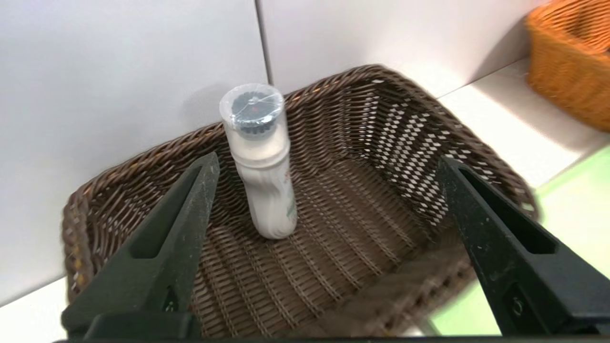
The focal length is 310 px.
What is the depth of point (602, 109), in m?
0.35
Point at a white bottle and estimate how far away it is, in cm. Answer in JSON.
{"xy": [263, 171], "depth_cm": 21.2}
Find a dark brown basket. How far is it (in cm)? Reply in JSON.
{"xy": [381, 143], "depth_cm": 32.2}
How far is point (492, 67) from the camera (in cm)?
43.3
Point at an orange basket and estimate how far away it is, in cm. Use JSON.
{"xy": [567, 71], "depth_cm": 35.6}
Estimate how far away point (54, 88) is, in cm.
18.7
